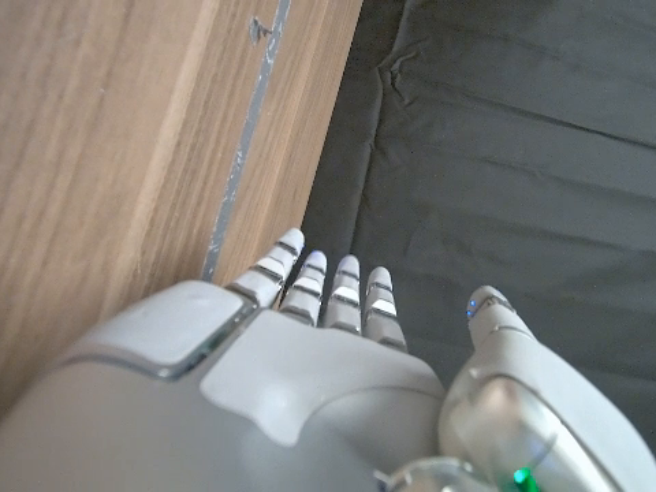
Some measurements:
Along the camera's viewing axis, the spot at pixel (470, 100) is 484 millimeters out.
Between the spot at pixel (230, 130) and the spot at pixel (398, 249), the one that comes first in depth is the spot at pixel (230, 130).
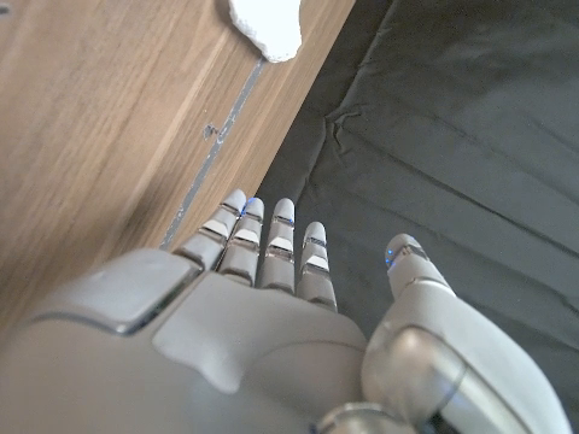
Along the camera's viewing axis, the spot at pixel (211, 39) is 193 millimeters out.
Between the spot at pixel (64, 144) and the spot at pixel (514, 99), the one that comes first in depth is the spot at pixel (64, 144).
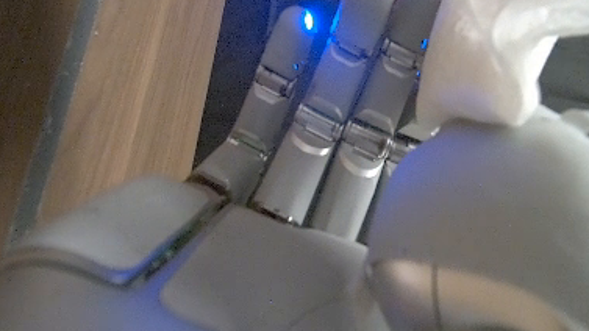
Along the camera's viewing axis, the spot at pixel (392, 80) is 110 millimeters out.
Between the spot at pixel (564, 60) and the spot at pixel (230, 291), the one that comes first in depth is the spot at pixel (230, 291).
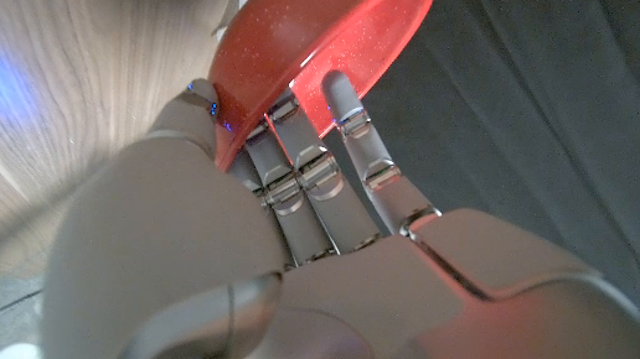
Along the camera's viewing axis, the spot at pixel (390, 126) is 704 millimeters out.
Between the spot at pixel (14, 280) and the spot at pixel (13, 213), the one that comes first in depth is the spot at pixel (13, 213).
